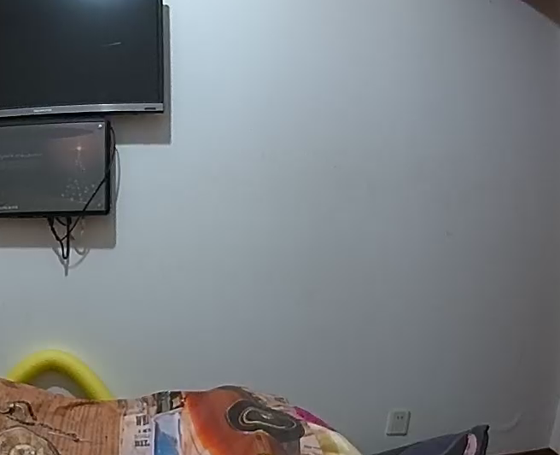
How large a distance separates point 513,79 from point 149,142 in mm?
1436

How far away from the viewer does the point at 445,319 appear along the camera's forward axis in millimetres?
1844

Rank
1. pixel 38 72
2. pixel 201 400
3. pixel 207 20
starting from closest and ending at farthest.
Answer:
pixel 201 400 < pixel 38 72 < pixel 207 20

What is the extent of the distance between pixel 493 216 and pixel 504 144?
28.1cm

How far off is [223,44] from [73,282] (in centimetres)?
90.5

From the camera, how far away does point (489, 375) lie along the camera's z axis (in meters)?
1.91

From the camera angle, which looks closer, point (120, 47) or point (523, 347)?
point (120, 47)

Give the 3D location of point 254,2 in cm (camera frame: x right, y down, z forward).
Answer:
(-4.0, -75.9, 167.1)

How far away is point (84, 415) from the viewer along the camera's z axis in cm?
90.5

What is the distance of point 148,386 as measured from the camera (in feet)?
5.21

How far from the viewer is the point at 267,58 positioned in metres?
1.68

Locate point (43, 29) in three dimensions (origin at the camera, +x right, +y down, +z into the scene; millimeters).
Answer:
(-675, -643, 1437)

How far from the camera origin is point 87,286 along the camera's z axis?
5.054ft

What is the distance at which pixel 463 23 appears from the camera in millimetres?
1869

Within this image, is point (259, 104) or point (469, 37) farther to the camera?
point (469, 37)

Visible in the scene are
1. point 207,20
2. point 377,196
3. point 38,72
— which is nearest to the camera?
point 38,72

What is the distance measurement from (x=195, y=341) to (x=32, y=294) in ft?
1.77

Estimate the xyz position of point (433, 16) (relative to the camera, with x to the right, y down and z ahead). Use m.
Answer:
(0.617, -0.799, 1.836)

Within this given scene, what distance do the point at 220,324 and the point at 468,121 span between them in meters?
1.17

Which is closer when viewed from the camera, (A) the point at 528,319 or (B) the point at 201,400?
(B) the point at 201,400

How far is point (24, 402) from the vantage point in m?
0.81

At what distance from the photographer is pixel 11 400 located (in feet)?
2.69

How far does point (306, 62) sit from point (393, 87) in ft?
1.05
